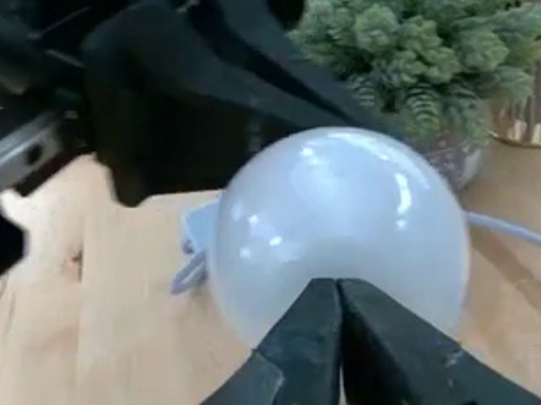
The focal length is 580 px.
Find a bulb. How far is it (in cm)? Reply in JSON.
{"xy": [337, 205], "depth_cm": 11.9}
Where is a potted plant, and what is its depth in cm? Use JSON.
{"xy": [420, 29], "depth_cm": 26.7}
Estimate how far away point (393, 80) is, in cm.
26.9
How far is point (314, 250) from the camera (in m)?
0.12
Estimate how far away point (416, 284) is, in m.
0.12
